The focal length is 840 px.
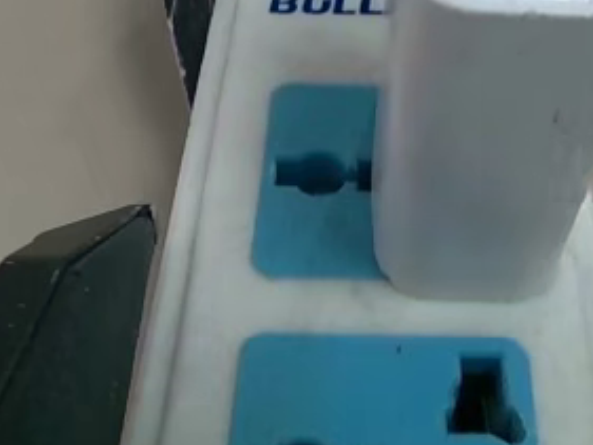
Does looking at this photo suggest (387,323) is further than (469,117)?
Yes

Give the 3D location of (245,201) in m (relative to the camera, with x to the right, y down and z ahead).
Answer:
(-0.007, -0.003, 0.116)

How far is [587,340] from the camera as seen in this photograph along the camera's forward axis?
100 millimetres

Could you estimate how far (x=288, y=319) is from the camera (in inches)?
4.09

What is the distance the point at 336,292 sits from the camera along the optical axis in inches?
4.15

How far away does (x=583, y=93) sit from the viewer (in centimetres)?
7.7

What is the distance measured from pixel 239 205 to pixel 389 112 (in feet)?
0.113

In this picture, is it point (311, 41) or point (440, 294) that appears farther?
point (311, 41)

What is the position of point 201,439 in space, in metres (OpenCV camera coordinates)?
(-0.010, 0.024, 0.096)

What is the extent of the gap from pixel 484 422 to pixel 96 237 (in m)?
0.051

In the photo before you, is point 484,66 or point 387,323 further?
point 387,323

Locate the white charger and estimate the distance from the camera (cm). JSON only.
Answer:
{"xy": [513, 43], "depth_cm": 7.4}

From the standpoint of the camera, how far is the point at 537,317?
0.334 ft

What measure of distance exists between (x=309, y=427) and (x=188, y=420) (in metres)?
0.014

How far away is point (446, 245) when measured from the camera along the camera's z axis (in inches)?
3.78

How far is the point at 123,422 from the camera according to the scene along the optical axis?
106mm

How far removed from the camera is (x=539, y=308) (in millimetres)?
102

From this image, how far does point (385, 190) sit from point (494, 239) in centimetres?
1.4
